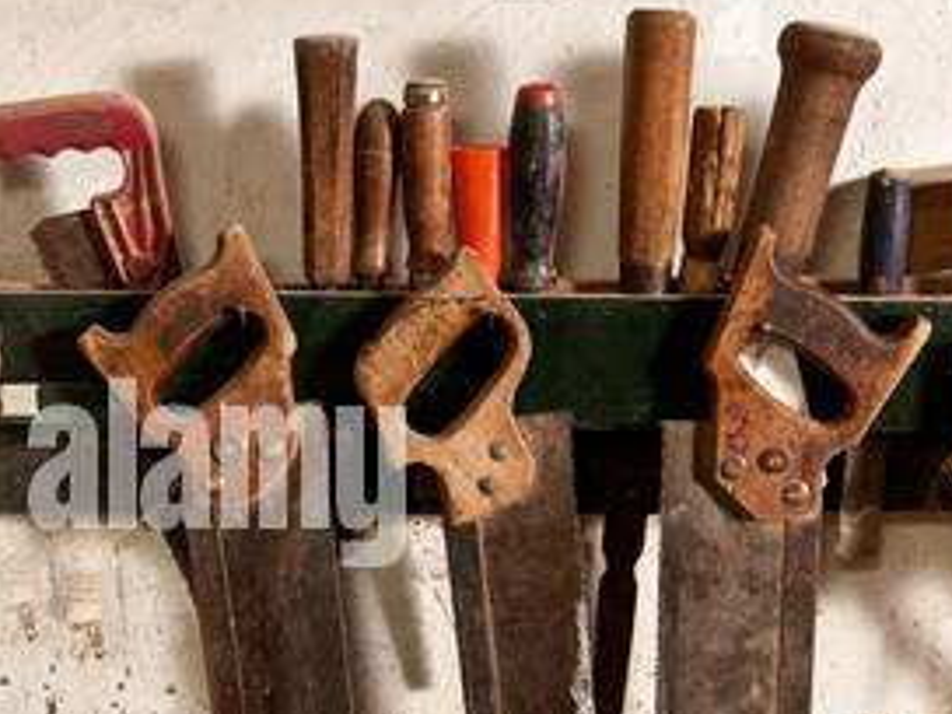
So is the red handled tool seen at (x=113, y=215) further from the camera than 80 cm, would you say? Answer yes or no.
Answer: yes
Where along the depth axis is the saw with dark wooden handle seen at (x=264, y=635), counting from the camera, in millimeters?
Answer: 1268 mm or so.
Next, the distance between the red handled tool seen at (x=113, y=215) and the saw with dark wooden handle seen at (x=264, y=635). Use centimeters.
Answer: Estimated: 25.6 cm.
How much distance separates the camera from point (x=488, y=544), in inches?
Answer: 49.3 in or so.
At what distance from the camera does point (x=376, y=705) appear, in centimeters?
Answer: Its depth is about 137.4 cm.
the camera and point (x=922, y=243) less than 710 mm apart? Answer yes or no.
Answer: no
